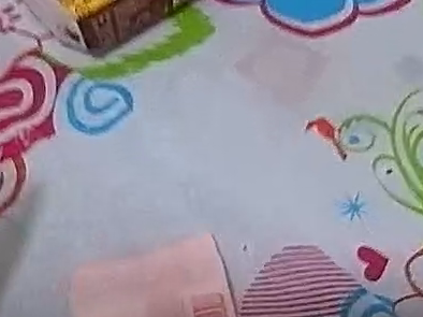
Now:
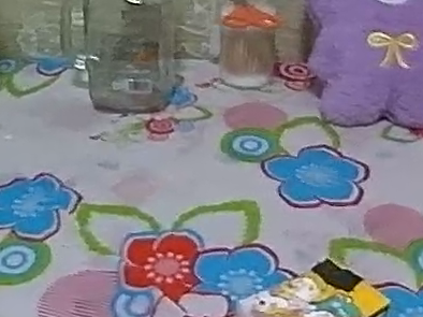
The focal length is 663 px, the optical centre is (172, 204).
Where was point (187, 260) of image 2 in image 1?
out of view
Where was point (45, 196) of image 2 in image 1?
out of view
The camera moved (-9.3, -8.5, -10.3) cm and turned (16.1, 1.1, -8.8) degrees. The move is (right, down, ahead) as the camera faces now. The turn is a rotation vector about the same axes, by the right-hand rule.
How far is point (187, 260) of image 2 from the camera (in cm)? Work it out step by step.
In image 1: out of view, so can't triangulate
Depth ≈ 42.7 cm
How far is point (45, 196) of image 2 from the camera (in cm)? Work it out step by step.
In image 1: out of view, so can't triangulate
Depth ≈ 49.3 cm
